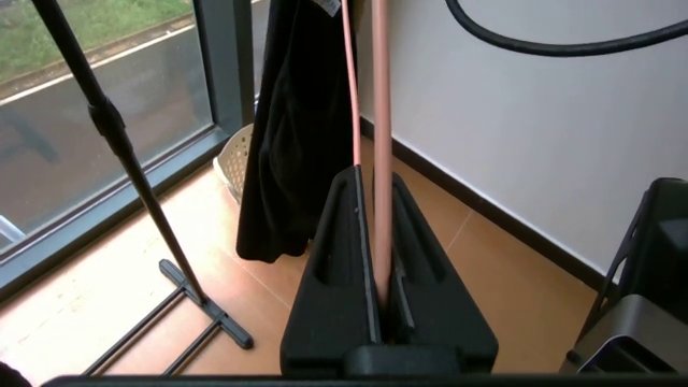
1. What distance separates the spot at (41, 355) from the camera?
96.7 centimeters
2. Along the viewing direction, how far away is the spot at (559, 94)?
101.2 centimeters
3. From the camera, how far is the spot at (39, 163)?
99.7 centimeters
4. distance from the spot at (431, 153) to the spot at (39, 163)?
131.3 centimeters
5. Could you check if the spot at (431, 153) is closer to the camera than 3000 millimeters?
yes
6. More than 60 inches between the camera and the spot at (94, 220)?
no
